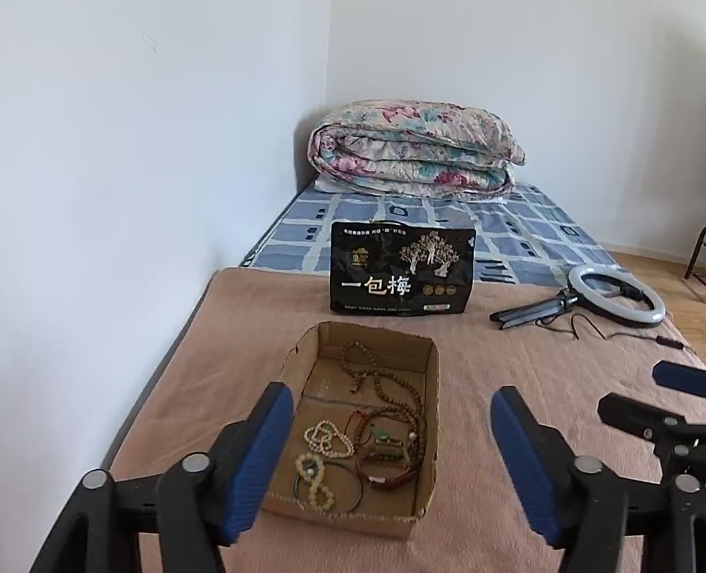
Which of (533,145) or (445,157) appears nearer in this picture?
(445,157)

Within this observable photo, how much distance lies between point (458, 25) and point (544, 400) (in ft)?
5.138

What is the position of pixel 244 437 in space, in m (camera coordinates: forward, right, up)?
(0.089, -0.029, -0.040)

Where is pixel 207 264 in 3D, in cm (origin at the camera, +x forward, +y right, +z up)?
(65.2, -27.2, 4.1)

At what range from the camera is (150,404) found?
418 millimetres

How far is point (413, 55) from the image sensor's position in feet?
4.526

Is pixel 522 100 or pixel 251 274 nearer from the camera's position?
pixel 251 274

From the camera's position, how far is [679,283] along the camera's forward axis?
1.416 metres

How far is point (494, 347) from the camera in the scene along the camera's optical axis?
0.543 m

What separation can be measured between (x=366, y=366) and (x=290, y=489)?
8.26 inches

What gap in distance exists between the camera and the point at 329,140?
3.744ft

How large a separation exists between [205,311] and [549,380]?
560mm

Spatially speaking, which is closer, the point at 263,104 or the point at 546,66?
the point at 263,104

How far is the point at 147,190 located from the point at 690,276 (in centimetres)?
248.3

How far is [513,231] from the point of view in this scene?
1013 millimetres

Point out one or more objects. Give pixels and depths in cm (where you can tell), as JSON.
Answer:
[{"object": "black snack bag", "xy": [403, 277], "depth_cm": 58.8}, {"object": "shallow cardboard box", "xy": [431, 391], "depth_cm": 41.8}, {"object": "green pendant", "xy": [381, 434], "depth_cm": 39.8}, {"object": "folded floral quilt", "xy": [418, 152], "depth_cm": 116.1}, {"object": "long brown bead necklace", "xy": [382, 380]}, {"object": "dark bracelet", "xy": [388, 467]}]

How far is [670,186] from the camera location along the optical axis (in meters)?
1.448

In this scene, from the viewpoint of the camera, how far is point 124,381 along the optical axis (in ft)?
1.342
